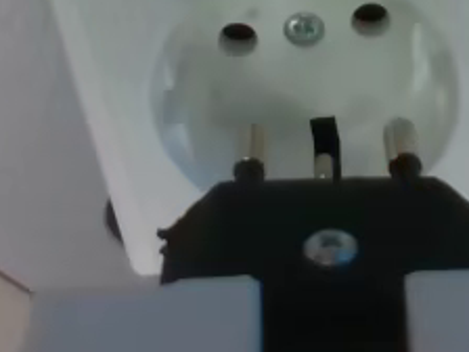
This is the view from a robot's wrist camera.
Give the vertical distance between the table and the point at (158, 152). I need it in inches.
1.9
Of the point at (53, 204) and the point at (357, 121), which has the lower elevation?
point at (53, 204)
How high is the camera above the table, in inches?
7.3
